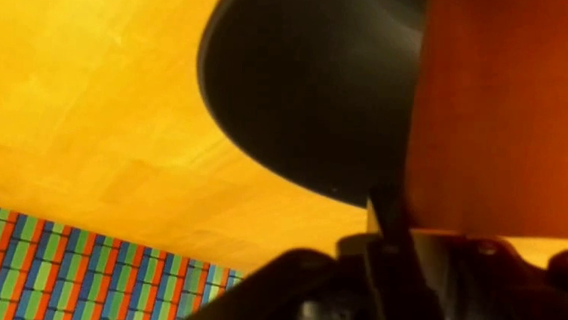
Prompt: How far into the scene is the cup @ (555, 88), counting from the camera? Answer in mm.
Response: Around 128 mm

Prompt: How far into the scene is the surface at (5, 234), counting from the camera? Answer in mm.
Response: Around 886 mm

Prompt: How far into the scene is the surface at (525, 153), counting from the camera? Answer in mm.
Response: Around 128 mm

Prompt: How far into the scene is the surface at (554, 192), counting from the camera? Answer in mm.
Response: Around 123 mm

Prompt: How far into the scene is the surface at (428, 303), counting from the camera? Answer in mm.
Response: Around 98 mm

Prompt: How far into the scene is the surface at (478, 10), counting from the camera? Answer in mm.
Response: Around 146 mm

